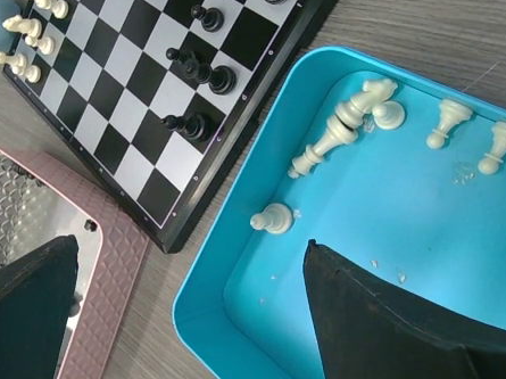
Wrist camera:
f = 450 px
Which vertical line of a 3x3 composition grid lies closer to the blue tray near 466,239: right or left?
Right
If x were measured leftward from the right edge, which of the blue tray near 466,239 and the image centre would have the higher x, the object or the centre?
The centre
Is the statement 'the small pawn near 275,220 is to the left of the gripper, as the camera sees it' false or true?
False
